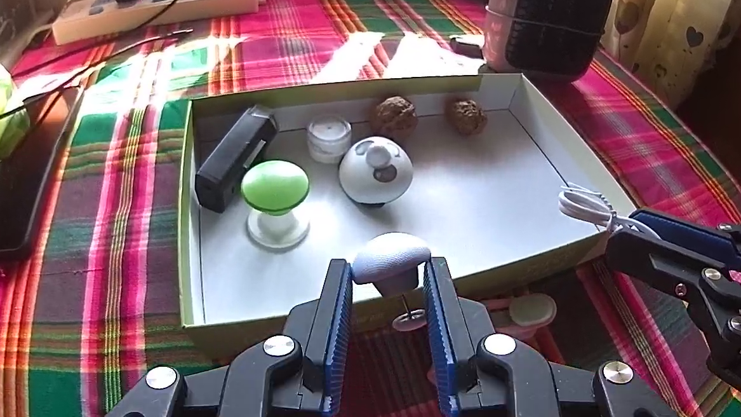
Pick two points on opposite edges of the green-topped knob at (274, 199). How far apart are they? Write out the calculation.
Physical size ≈ 4.5 cm
Edge pixels: (274, 160), (274, 248)
Apparent size = 248 - 160 = 88 px
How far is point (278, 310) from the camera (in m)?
0.167
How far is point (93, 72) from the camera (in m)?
0.277
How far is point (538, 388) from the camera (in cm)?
6.3
